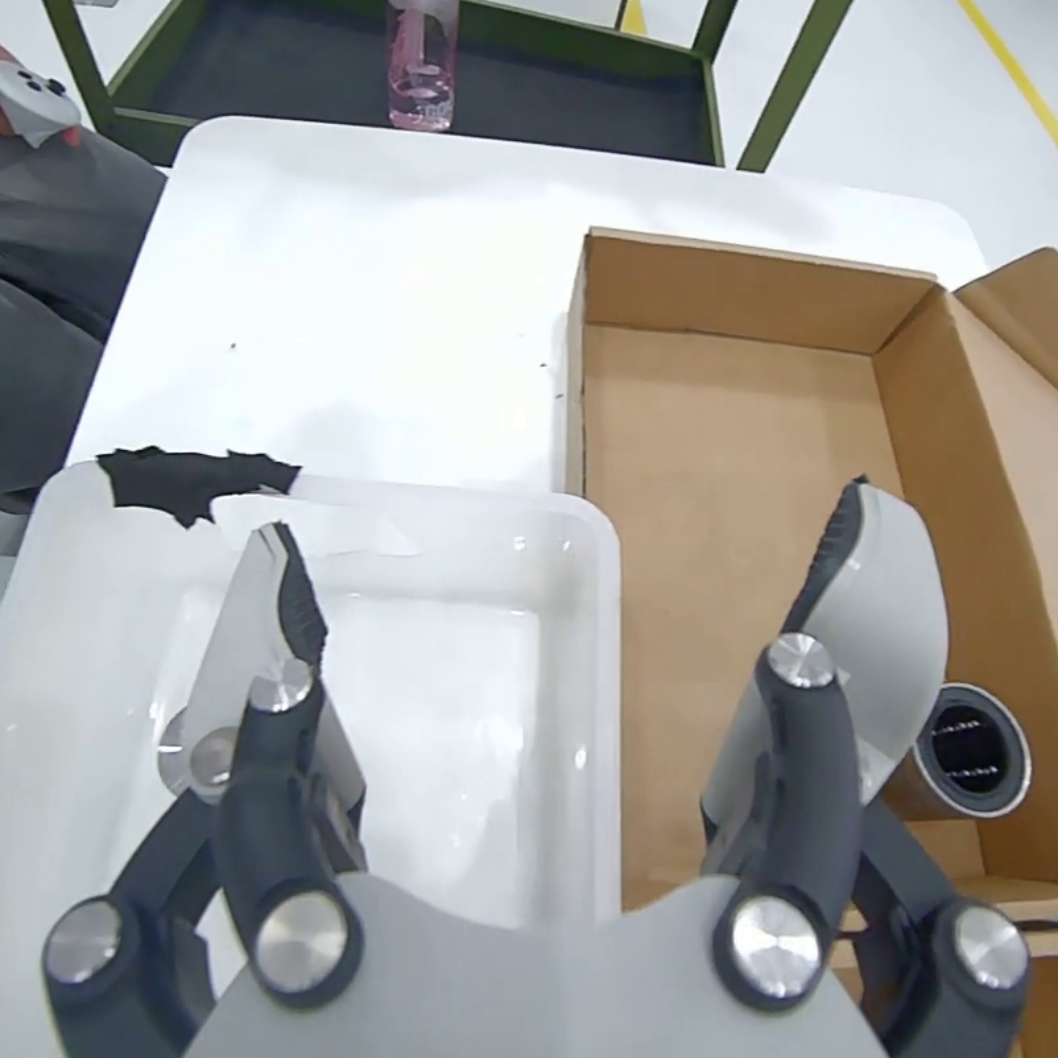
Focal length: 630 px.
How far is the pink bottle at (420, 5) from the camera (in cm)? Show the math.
True span ≈ 7.3 cm
Edges: (387, 6), (459, 5)
Span in the image = √((459 − 387)² + (6 − 5)²) = 72 px
Depth = focal length × true span ÷ span in the image = 630 × 7.3 ÷ 72 = 63.9 cm
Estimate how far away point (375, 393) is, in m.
0.36
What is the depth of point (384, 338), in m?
0.37
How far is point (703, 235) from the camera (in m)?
0.45
